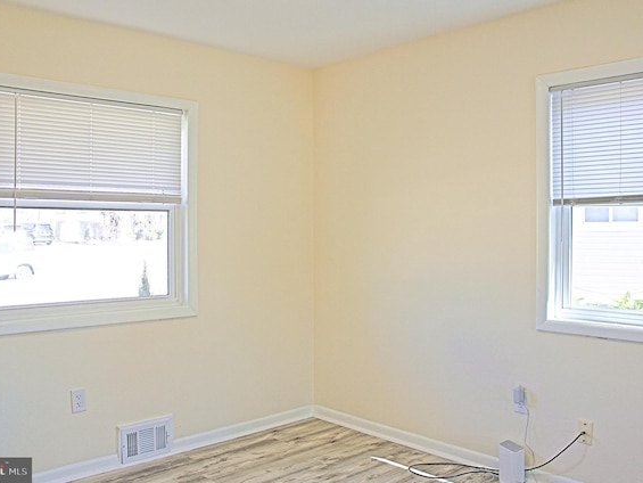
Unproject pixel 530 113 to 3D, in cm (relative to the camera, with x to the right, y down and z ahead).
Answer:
(110, -67, 317)

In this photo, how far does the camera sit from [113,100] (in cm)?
340

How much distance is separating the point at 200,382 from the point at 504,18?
277 cm

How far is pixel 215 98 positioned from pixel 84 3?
1.00 meters

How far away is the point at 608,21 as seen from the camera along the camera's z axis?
2.88 meters

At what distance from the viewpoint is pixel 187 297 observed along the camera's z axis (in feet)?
12.2

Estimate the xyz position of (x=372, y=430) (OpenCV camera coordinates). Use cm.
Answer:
(34, 125, 399)

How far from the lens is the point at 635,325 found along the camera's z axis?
286cm

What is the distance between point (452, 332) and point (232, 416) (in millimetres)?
1536

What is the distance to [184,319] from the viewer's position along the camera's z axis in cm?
371

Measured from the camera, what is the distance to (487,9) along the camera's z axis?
315cm

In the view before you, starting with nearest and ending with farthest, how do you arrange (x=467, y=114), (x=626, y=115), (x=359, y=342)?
1. (x=626, y=115)
2. (x=467, y=114)
3. (x=359, y=342)

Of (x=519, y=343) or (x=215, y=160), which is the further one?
(x=215, y=160)

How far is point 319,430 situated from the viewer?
13.3ft

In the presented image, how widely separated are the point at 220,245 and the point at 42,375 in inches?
50.5

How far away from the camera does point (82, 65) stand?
10.7 ft

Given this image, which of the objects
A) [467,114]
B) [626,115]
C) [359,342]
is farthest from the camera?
[359,342]

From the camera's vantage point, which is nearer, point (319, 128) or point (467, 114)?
point (467, 114)

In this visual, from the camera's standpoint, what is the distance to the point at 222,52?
12.7 ft

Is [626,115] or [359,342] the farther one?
[359,342]

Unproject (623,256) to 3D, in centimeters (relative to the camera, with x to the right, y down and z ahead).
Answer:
(147, 7, 294)

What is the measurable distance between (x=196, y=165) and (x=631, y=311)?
255 cm

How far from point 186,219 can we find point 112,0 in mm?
1299
